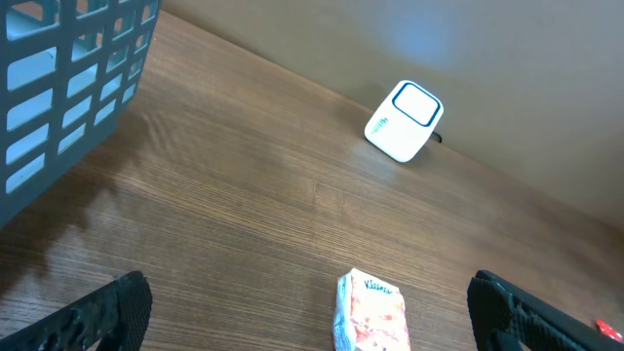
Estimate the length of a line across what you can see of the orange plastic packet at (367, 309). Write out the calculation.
Physical size ≈ 5.7 cm
Opposite edges: (336, 309), (404, 309)
Apparent size = 404 - 336 = 68 px
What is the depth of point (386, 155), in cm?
50.9
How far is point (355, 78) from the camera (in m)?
0.589
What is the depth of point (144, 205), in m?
0.250
